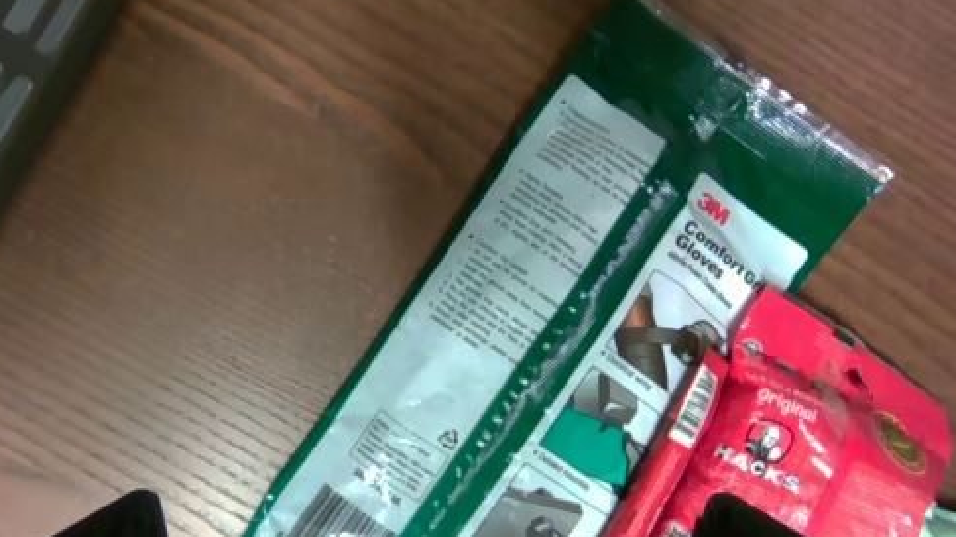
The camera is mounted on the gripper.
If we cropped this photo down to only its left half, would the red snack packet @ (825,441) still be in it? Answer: no
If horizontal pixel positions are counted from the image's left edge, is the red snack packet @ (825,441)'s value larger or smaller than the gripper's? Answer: larger
